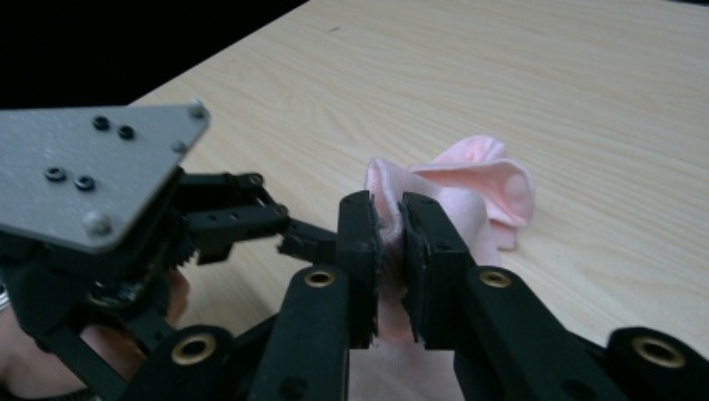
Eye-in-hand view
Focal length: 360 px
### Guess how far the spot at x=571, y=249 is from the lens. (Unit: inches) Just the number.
9.2

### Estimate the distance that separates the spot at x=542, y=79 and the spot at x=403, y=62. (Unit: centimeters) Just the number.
14.2

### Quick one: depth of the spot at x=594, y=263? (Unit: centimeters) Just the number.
22.6

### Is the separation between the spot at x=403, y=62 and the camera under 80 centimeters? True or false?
True

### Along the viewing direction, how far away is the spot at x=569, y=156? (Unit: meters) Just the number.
0.282

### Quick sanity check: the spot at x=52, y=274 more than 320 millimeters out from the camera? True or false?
False

